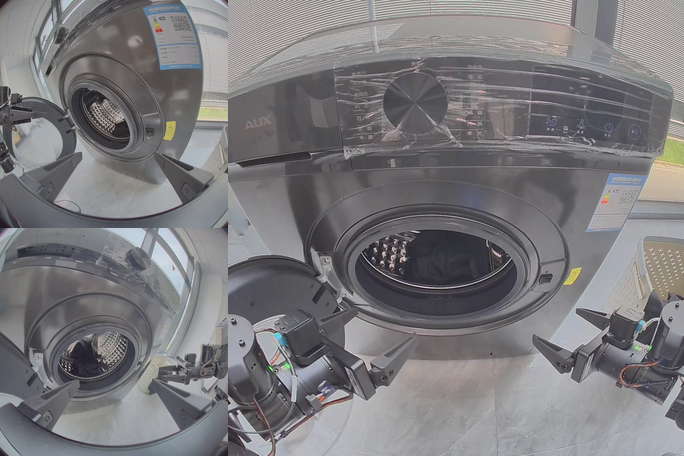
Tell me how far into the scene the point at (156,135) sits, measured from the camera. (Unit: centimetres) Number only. 16.5
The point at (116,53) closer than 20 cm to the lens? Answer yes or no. Yes.
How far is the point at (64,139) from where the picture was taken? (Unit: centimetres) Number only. 37.0
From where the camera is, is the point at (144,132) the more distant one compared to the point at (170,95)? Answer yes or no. Yes.
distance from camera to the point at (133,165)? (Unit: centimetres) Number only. 30.9
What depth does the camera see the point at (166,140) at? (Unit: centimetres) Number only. 15.5
